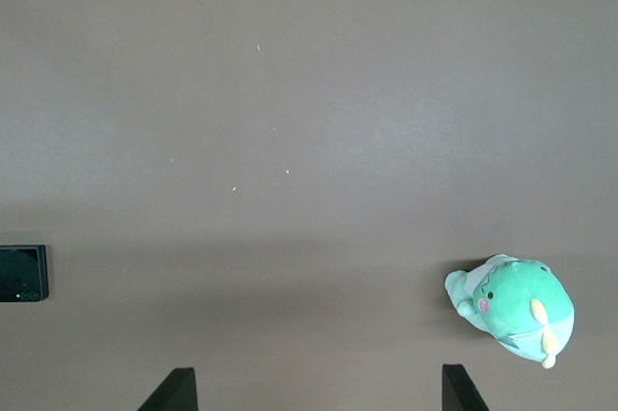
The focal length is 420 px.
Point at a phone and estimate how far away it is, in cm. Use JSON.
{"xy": [22, 272], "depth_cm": 60.4}
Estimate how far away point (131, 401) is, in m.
0.642
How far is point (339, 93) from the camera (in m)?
0.592
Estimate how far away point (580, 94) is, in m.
0.594
